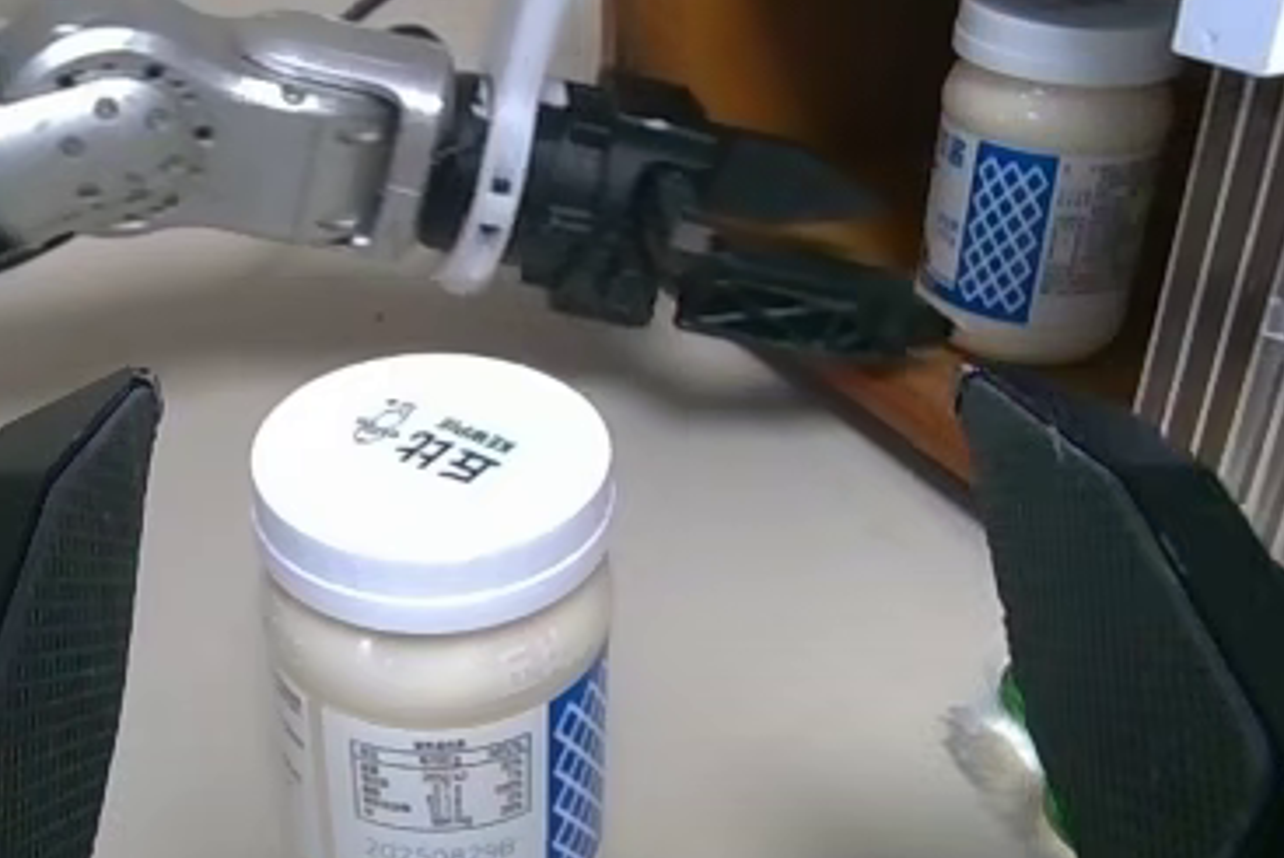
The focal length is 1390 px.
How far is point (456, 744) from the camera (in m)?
0.198
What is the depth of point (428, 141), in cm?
32.1
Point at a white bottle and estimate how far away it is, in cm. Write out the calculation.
Position in the image: (432, 485)
Edges: (274, 667), (603, 667)
Size in pixels = 603 - 274 = 329 px
Physical size: about 4.9 cm
Depth = focal length * physical size / size in pixels = 1390 * 4.9 / 329 = 20.7 cm
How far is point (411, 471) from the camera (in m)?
0.201
